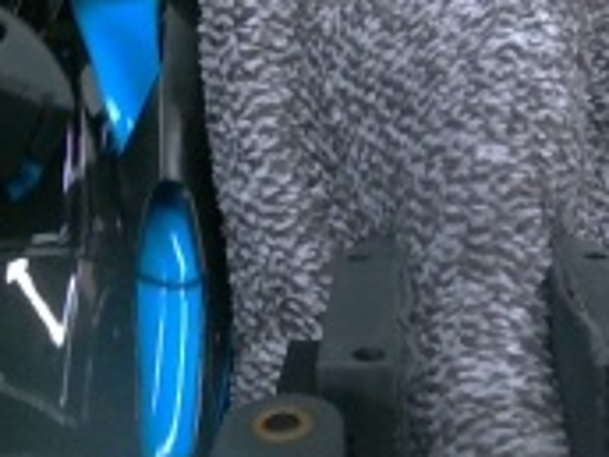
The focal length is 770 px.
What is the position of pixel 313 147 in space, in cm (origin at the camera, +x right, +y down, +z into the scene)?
(0.1, -1.0, 9.6)

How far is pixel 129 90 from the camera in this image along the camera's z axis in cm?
11.8

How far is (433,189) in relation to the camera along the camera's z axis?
3.34 inches

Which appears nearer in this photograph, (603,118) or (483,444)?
(483,444)

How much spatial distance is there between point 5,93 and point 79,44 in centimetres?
3.1

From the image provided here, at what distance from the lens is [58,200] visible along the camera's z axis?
0.107m

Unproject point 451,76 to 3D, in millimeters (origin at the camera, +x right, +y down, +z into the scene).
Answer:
(17, -17, 88)

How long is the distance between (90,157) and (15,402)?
0.035 metres

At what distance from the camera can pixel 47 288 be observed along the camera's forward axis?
100mm

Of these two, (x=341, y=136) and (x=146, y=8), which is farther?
(x=146, y=8)

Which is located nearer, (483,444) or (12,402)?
(483,444)

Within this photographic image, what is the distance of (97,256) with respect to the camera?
0.104 metres

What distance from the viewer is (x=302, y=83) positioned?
9.7cm

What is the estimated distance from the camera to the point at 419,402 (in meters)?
0.076

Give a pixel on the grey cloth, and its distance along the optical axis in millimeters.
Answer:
[486,58], 87 millimeters

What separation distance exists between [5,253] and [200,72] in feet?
0.118

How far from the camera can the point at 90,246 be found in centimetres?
10.4
